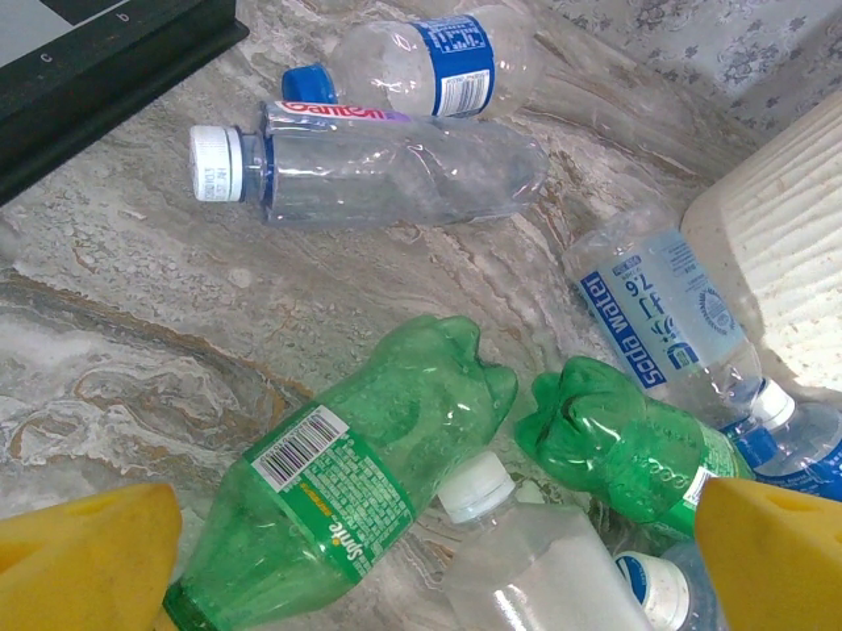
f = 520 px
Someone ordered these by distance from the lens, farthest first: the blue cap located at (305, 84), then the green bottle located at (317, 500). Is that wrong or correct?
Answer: correct
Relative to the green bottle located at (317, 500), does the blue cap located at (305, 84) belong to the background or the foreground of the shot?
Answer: the background
